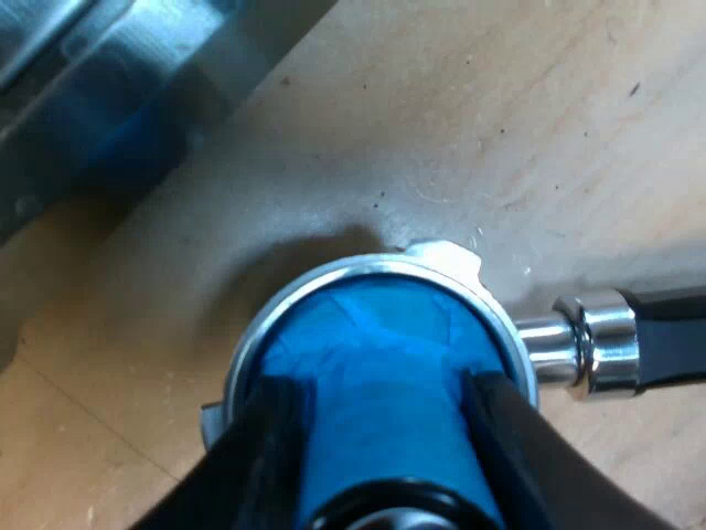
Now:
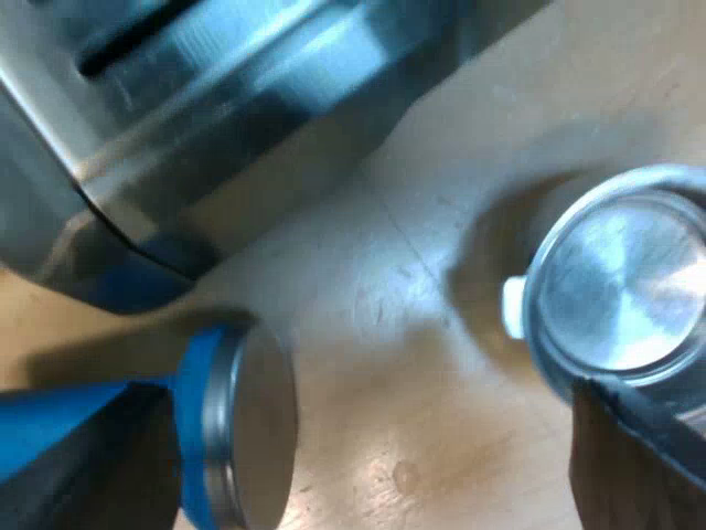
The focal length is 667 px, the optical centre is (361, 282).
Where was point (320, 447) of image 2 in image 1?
out of view
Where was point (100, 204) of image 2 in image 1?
out of view
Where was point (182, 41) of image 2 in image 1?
out of view
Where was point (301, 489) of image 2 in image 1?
out of view
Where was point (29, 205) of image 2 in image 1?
out of view
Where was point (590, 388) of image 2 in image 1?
on the gripper
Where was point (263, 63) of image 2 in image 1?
out of view
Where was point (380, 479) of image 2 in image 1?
out of view
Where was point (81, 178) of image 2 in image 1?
out of view
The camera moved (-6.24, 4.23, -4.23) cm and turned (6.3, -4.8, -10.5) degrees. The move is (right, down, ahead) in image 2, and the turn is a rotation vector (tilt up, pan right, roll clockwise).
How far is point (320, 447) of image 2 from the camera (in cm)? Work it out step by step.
In image 1: out of view, so can't triangulate
Estimated depth ≈ 18.4 cm
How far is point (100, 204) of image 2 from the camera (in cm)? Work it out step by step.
In image 1: out of view, so can't triangulate
Estimated depth ≈ 12.1 cm
